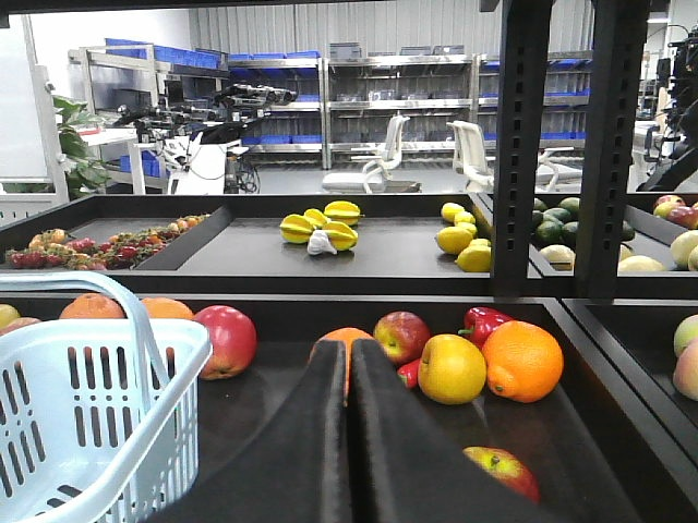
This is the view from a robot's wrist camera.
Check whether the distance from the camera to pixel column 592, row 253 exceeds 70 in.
No
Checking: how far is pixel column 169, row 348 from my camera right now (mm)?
537
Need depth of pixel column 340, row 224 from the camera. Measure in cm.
128.9
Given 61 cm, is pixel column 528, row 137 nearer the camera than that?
No
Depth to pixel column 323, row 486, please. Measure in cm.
6.4
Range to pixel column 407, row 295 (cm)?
83.2
